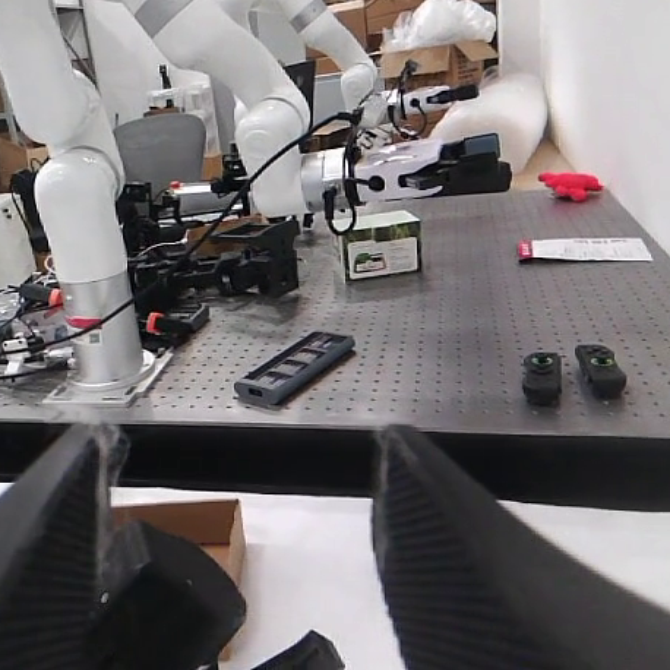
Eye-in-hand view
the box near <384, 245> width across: 0.5 ft
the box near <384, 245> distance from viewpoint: 4.1 ft
